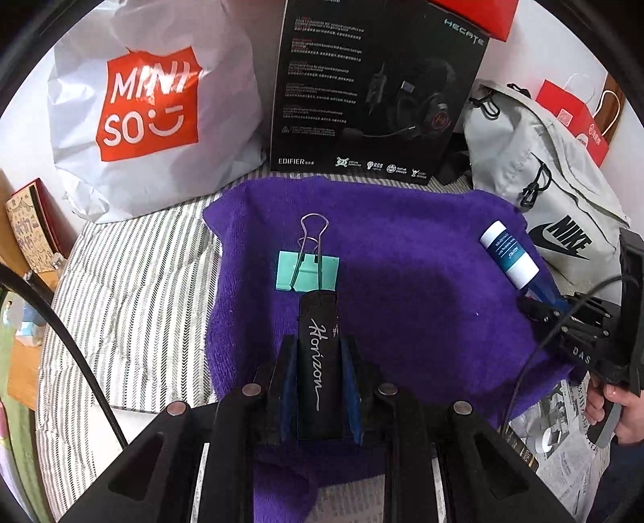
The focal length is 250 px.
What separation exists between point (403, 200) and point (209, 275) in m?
0.182

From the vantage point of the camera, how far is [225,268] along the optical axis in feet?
0.463

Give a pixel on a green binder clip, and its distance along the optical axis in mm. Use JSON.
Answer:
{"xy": [308, 270], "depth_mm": 167}

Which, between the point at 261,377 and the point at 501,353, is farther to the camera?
the point at 501,353

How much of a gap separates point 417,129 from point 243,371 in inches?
11.20

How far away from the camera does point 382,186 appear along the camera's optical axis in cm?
20.9

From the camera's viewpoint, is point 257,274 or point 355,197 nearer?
point 257,274

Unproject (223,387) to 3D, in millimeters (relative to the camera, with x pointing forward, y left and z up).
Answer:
(102, 44, -50)

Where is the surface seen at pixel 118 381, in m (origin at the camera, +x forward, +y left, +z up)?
(0.118, 0.137, -0.070)

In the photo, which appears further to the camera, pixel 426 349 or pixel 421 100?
pixel 421 100

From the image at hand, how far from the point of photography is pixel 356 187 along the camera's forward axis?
0.203m

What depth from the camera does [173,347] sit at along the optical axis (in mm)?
142

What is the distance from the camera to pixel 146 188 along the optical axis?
0.547ft

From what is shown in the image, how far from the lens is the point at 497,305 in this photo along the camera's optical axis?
0.636 feet

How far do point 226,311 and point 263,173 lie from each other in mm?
187

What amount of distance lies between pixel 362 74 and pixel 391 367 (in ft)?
0.826

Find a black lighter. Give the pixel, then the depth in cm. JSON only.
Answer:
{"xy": [318, 354], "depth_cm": 11.2}

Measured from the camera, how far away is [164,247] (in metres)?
0.184

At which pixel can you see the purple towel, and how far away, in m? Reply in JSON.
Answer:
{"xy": [403, 282], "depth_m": 0.191}

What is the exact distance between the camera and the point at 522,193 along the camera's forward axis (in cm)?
21.4
